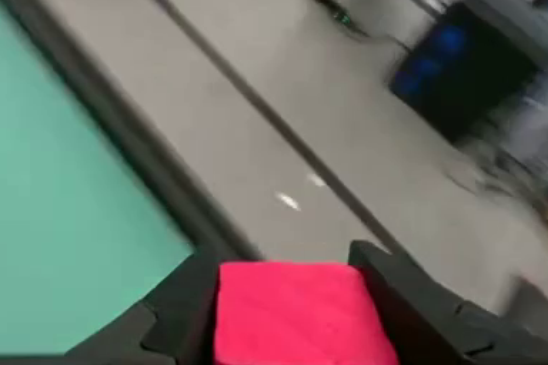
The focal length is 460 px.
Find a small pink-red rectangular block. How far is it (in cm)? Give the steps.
Pixel: (303, 338)
Endpoints: (213, 349), (394, 349)
Apparent size = 394 - 213 = 181 px
True size ≈ 3.1 cm
Distance from the camera = focal length * true size / apparent size = 460 * 3.1 / 181 = 7.9 cm
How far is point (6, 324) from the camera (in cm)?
18.0
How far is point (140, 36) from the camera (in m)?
1.673
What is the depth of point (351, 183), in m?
1.703
